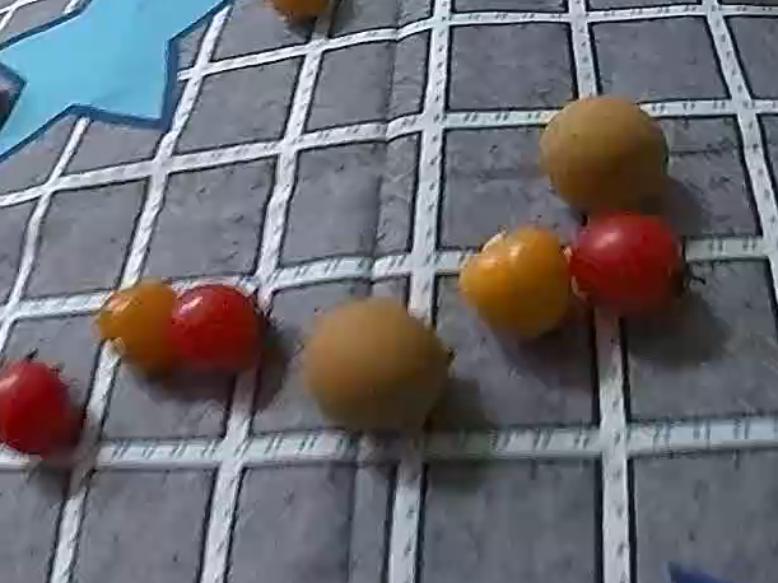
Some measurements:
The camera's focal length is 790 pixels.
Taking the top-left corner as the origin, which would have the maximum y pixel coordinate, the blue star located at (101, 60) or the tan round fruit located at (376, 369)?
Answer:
the tan round fruit
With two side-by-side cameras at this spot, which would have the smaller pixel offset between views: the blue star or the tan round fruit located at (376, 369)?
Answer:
the blue star
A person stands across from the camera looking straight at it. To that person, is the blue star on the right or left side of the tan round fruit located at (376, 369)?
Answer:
right
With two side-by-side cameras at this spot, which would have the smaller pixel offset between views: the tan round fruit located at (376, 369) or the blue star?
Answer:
the blue star
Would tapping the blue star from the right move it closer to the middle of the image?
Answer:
no
